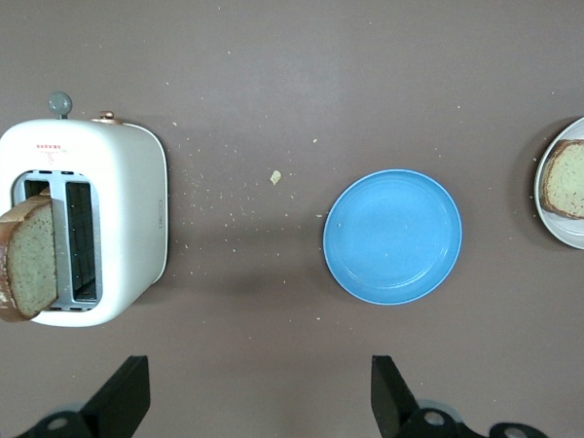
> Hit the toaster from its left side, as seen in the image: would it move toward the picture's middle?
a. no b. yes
b
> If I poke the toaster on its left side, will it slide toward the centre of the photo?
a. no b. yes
b
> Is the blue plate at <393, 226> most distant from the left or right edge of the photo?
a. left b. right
a
